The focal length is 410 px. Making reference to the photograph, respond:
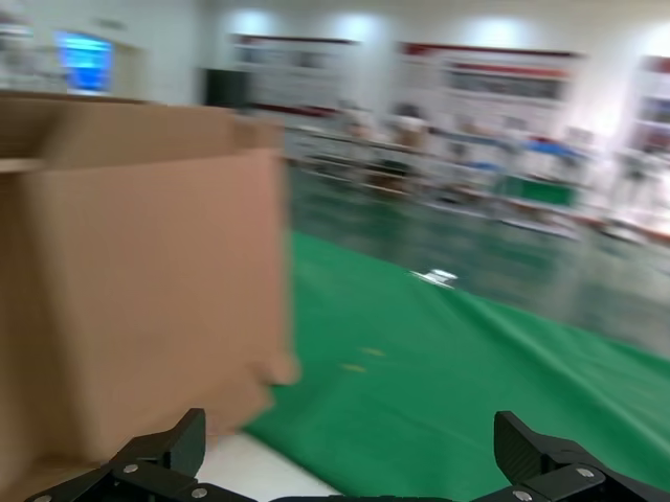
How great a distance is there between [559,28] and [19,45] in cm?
571.4

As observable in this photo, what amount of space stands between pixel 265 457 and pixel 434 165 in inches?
203.85

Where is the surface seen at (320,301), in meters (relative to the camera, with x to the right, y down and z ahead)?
(-0.028, 0.082, 0.694)

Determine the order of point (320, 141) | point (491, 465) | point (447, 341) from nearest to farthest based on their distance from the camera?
point (491, 465), point (447, 341), point (320, 141)

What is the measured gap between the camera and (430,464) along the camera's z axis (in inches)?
15.25

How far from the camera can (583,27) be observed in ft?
14.726

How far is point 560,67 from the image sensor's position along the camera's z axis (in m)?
4.577

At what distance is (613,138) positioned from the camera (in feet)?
14.842

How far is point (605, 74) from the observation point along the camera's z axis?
4.469 metres

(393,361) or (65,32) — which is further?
(65,32)

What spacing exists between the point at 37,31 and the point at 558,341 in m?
5.438

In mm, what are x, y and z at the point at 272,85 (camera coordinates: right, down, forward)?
(-913, -2379, 5789)

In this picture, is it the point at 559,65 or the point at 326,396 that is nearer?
the point at 326,396

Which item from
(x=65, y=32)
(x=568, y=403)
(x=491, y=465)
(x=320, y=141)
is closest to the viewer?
(x=491, y=465)

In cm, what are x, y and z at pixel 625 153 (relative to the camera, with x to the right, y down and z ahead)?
(320.8, -111.2, 451.3)

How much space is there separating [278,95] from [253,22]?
1087 millimetres

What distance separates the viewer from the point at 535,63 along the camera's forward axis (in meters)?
4.641

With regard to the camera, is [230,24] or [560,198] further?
[230,24]

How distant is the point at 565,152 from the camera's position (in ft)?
15.379

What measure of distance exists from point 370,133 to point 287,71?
1.492 meters

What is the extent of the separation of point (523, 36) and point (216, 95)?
3939 mm

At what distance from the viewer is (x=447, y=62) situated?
4.939 meters

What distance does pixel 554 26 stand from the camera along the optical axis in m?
4.578
